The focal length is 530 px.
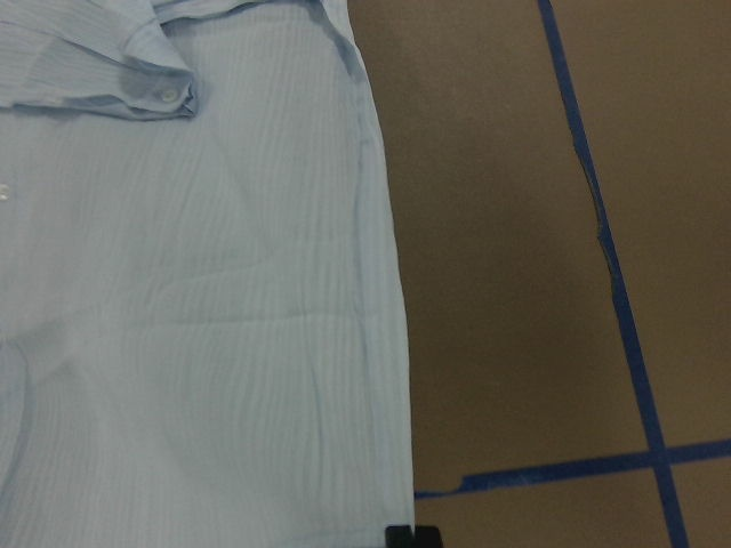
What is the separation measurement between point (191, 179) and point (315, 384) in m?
0.170

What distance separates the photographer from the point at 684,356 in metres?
0.326

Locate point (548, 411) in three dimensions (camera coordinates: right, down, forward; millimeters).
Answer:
(111, 85, 323)

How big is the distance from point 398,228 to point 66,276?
0.227 meters

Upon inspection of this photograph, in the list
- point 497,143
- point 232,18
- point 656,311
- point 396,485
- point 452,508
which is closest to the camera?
point 396,485

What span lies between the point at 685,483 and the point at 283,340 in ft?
0.830

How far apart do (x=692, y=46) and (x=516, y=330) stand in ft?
0.820

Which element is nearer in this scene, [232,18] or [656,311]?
[656,311]

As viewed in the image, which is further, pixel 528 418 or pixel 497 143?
pixel 497 143

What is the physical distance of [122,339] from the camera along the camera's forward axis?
0.341 m

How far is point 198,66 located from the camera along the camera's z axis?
0.396 meters

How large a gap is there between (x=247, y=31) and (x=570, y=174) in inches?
10.25

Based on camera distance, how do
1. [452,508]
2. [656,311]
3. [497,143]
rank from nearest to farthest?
[452,508] < [656,311] < [497,143]

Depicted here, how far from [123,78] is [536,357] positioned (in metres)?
0.357

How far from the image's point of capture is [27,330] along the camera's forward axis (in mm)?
346

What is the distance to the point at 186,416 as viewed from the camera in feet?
1.067

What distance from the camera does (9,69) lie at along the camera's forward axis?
1.327 feet

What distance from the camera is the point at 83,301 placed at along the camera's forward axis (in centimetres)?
35.1

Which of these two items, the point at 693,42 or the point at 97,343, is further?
the point at 693,42

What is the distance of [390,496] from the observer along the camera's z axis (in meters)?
0.201

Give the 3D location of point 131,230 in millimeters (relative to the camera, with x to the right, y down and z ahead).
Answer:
(-161, -29, 362)

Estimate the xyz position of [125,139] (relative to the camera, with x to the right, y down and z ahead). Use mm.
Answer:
(-176, -96, 384)

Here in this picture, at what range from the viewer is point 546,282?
1.127ft
